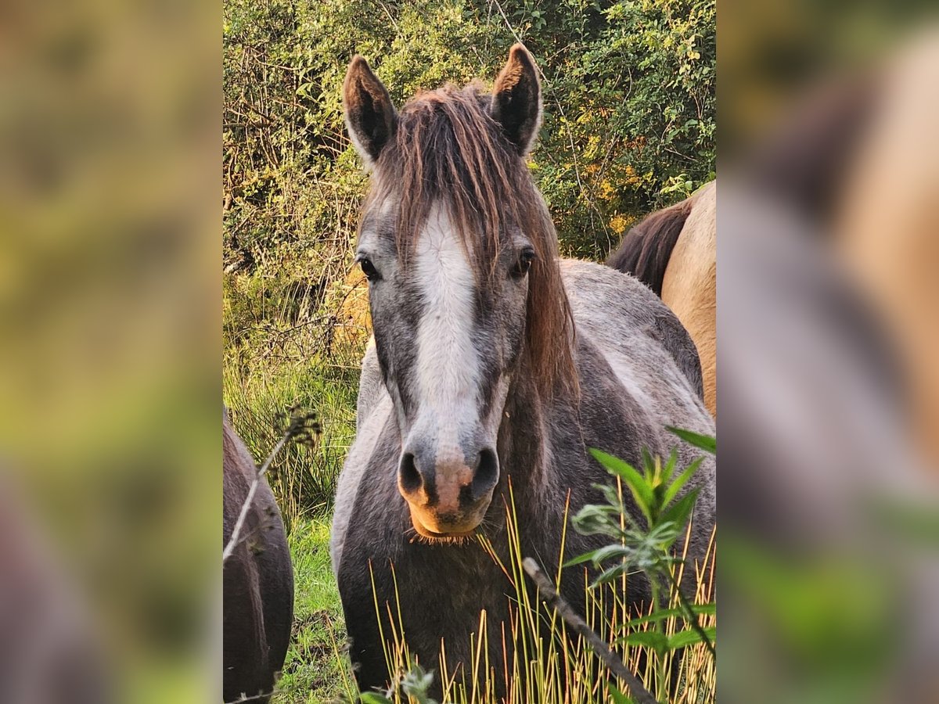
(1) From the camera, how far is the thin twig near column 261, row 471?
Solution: About 1.70 m
